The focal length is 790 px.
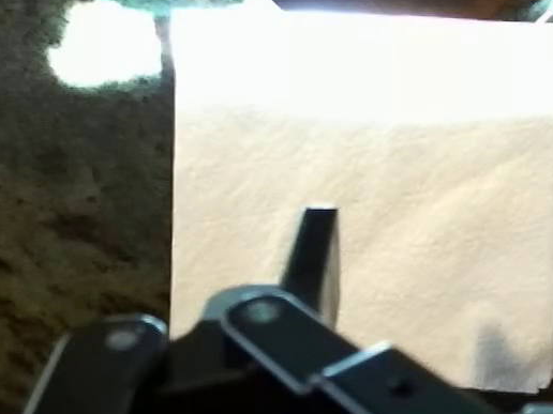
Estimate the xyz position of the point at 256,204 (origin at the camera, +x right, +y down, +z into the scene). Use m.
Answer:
(-0.007, -0.001, 0.329)

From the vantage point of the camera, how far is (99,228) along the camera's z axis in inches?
13.78

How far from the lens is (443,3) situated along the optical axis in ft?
0.996

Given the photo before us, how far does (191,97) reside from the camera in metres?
0.327

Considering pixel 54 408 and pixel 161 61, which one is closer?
pixel 54 408

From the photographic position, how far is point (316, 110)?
31.6cm

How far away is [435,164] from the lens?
30.9 cm

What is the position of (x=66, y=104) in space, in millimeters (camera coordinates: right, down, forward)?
(-86, -43, 343)

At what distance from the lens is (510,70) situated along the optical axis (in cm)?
29.6

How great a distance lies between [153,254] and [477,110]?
14.9cm

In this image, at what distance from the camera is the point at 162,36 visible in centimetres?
32.8

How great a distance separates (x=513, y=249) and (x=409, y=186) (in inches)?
1.94

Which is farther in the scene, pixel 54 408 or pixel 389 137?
pixel 389 137

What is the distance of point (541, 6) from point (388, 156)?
0.278ft

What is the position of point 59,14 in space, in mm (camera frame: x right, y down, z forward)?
(-88, -80, 337)

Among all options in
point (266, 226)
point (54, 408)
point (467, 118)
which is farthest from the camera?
point (266, 226)

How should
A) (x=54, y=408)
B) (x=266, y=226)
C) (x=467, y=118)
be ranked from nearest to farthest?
(x=54, y=408)
(x=467, y=118)
(x=266, y=226)

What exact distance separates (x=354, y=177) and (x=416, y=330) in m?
0.068

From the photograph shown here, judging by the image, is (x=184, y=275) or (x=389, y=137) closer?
(x=389, y=137)

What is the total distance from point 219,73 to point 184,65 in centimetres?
1.5

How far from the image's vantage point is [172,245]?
344 mm

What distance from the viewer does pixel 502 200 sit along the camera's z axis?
12.06 inches

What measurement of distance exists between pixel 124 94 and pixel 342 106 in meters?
0.091
